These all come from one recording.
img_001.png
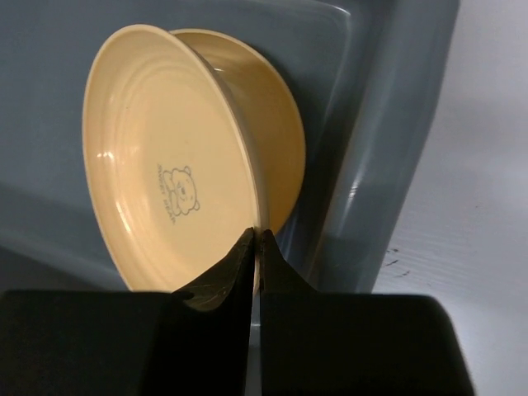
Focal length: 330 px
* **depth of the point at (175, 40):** 15.7 cm
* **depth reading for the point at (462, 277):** 27.0 cm
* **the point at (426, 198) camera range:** 26.9 cm
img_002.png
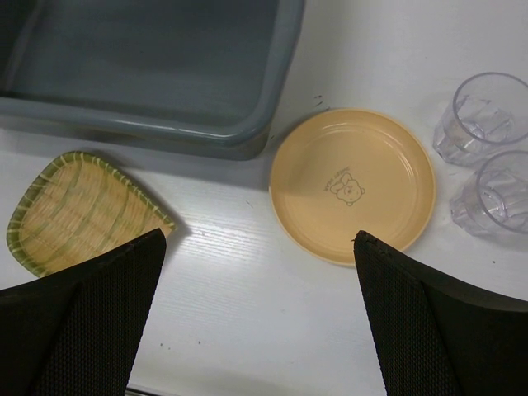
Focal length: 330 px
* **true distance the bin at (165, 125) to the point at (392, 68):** 32.6 cm
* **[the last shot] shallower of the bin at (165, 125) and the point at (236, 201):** the bin at (165, 125)
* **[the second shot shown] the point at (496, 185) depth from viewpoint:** 38.0 cm
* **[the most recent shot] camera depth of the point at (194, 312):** 40.4 cm
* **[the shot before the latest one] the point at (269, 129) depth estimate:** 25.8 cm
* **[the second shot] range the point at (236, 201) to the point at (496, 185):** 31.8 cm
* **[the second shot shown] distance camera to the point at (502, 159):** 33.1 cm
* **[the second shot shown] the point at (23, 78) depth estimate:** 51.9 cm
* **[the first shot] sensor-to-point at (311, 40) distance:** 26.8 cm
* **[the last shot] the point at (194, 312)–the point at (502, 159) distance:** 38.8 cm
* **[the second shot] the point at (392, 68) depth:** 45.1 cm
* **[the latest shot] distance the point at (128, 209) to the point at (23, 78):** 31.3 cm
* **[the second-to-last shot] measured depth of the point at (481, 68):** 25.0 cm
